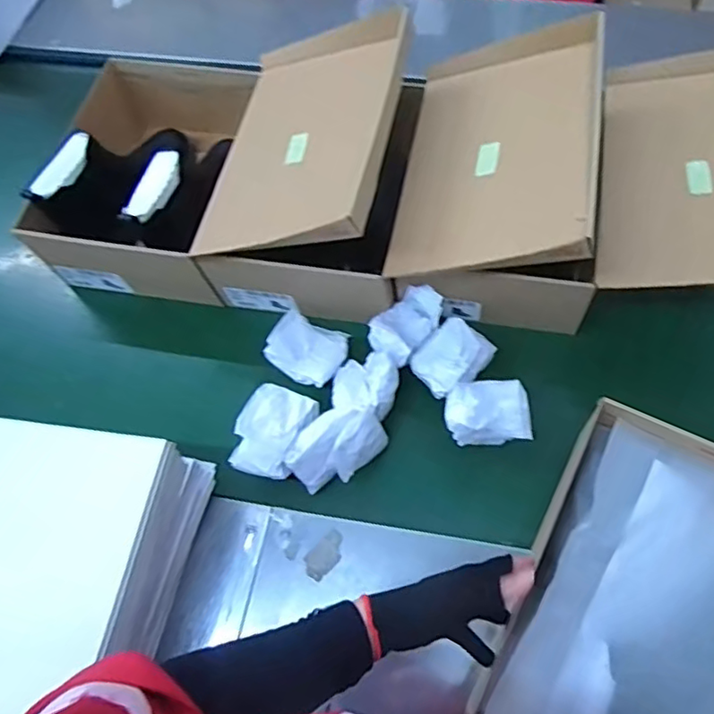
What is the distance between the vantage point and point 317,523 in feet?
2.364

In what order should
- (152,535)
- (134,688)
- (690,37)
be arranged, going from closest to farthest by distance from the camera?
(134,688) → (152,535) → (690,37)

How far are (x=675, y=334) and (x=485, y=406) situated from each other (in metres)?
0.324

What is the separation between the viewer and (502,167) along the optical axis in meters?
0.738

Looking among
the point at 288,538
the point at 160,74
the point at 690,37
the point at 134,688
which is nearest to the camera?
the point at 134,688

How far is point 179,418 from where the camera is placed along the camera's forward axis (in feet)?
2.980

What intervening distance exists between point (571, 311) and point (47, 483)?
26.44 inches

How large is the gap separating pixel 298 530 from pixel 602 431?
37.2 centimetres

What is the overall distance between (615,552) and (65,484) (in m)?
0.603

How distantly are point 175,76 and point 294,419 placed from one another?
26.48 inches

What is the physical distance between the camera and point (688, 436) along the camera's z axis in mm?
586

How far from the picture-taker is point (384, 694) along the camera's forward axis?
61.1cm

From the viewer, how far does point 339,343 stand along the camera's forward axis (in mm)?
799

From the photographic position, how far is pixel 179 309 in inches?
39.04

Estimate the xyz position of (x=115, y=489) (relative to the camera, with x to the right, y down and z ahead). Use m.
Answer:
(-0.285, 0.159, 0.748)

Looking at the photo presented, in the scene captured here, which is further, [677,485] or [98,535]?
[98,535]

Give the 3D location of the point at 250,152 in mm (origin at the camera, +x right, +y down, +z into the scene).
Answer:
(-141, -276, 837)

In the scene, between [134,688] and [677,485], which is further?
[677,485]

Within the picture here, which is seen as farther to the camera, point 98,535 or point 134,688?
point 98,535

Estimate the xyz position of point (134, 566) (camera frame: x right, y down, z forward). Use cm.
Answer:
(-21.1, 20.3, 60.1)

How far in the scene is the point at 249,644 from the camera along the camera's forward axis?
18.39 inches

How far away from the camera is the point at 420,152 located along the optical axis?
2.630 ft

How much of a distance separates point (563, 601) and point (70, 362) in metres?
0.771
